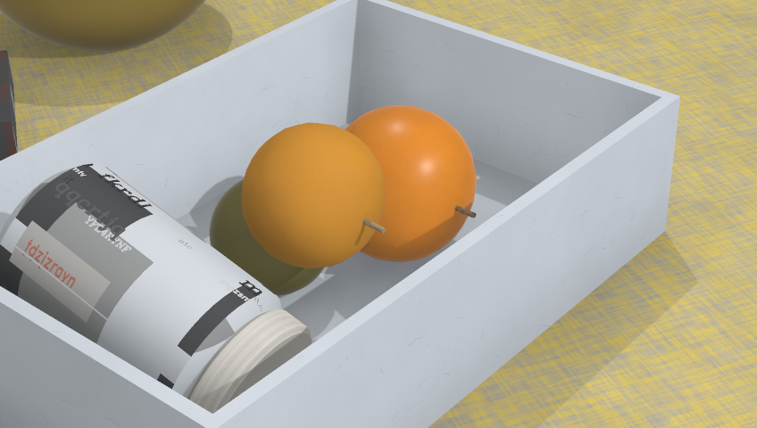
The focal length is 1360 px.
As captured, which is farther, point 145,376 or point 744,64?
point 744,64

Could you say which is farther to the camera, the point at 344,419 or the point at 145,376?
the point at 344,419

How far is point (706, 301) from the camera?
62.5 centimetres

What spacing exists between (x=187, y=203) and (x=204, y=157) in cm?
2.5

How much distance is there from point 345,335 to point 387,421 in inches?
2.32

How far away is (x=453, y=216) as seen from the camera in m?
0.620

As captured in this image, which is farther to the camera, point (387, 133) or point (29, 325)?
point (387, 133)

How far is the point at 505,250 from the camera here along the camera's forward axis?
55.5cm

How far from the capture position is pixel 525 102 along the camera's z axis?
0.691 meters

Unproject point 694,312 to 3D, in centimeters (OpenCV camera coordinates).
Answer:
(14.3, 4.5, 61.8)

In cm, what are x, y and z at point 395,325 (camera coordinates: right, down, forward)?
(0.7, 4.2, 50.9)

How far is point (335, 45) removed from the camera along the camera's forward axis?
2.418 ft

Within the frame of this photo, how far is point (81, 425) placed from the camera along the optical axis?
1.660 feet

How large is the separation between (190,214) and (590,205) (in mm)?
208

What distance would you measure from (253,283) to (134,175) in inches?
5.97

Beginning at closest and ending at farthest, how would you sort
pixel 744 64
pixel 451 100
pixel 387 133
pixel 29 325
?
pixel 29 325
pixel 387 133
pixel 451 100
pixel 744 64

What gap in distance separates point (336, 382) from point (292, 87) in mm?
265

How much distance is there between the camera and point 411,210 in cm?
60.5

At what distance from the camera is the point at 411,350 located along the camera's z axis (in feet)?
1.720

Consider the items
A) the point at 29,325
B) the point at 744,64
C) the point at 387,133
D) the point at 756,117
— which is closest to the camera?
the point at 29,325

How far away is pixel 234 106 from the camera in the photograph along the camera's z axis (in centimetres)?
69.1

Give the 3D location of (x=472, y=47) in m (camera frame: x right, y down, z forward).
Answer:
(0.048, -0.085, 0.699)

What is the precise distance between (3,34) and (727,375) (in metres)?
0.529
